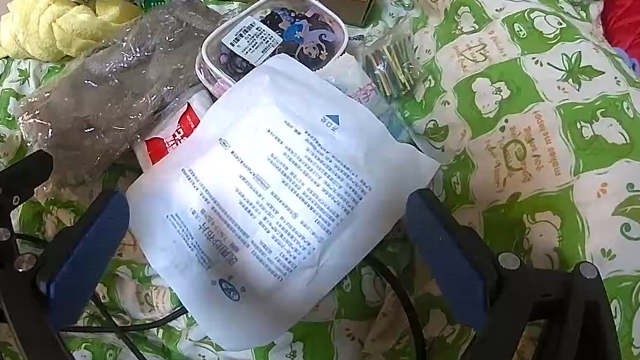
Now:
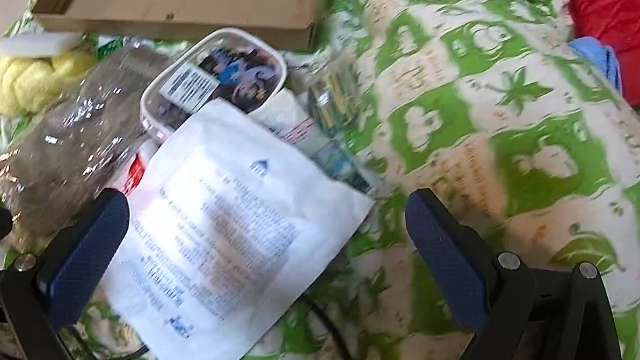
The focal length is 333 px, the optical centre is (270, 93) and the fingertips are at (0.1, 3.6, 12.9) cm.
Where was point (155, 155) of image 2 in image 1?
[213, 105]
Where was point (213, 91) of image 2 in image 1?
[277, 47]
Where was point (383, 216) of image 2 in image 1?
[449, 179]
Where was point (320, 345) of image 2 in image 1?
[375, 312]
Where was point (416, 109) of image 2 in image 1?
[483, 80]
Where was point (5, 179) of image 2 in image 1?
[34, 122]
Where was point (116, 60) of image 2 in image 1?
[166, 11]
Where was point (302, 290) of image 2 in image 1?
[368, 250]
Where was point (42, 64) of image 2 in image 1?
[86, 7]
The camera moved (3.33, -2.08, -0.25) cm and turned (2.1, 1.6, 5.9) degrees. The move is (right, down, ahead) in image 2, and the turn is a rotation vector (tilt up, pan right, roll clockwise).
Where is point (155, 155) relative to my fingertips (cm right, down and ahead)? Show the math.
In image 1: (213, 105)
Lens distortion: too large to triangulate
Depth ≈ 18.8 cm
Right of the camera ≈ -6.8 cm
Down from the camera ≈ 3.7 cm
From the fingertips = (right, down, depth) - fingertips = (-6.8, 3.7, 18.8) - (0.1, 3.6, 12.9) = (-6.9, 0.1, 5.9) cm
Would closing now pinch that exact spot? no
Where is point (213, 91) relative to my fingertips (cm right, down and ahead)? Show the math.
In image 1: (277, 47)
Lens distortion: small
With the camera's turn undone = (277, 47) rotated by (-2.1, -1.6, -5.9) degrees = (264, 59)
Parallax in x = 264 - 213 = 51 px
Pixels from centre = 264 - 270 = -6 px
Depth = (focal length · move right - pixels from centre · move ahead) / parallax = (333 · 3.33 - (-6) · (-0.25)) / 51 = (1108.89 - 1.5) / 51 = 1107.39 / 51 = 21.7 cm
Right of the camera = (x - centre x) · depth / focal length = (213 - 270) · 21.7 / 333 = -3.7 cm
Down from the camera = (y - centre y) · depth / focal length = (91 - 93) · 21.7 / 333 = -0.1 cm
From the fingertips = (right, down, depth) - fingertips = (-3.7, -0.1, 21.7) - (0.1, 3.6, 12.9) = (-3.8, -3.7, 8.8) cm
Would closing now pinch that exact spot? no
